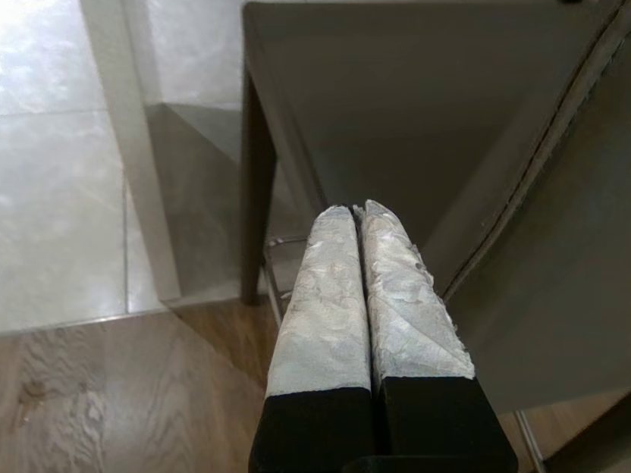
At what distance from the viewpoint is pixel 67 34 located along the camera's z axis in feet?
4.667

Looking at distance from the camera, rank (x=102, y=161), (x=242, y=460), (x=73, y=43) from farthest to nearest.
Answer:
(x=73, y=43) > (x=102, y=161) > (x=242, y=460)

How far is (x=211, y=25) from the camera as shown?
1473 mm

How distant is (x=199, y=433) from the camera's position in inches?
30.41

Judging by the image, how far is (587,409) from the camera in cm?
88.4

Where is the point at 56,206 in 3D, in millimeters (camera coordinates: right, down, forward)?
(-542, -62, 1023)

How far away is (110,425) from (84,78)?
0.946 metres

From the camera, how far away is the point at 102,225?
1.006 meters

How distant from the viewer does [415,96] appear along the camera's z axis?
417mm

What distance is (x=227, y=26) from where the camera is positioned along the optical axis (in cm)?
147.6

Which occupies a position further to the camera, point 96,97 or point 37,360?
point 96,97

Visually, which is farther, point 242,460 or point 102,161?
point 102,161

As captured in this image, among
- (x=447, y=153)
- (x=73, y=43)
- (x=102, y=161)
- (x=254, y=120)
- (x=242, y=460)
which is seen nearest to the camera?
(x=447, y=153)

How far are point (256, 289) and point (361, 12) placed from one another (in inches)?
21.23

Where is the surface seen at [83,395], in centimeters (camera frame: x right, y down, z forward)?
(-37.7, 25.8, 78.7)

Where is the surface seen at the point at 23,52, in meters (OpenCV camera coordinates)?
(-0.802, -0.506, 1.349)

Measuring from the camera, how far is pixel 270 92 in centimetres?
41.6

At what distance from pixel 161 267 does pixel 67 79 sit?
30.09 inches

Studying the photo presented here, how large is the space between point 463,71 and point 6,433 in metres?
0.810

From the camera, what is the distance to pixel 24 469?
71.2cm

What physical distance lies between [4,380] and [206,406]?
330mm

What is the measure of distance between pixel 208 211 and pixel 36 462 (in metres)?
0.545
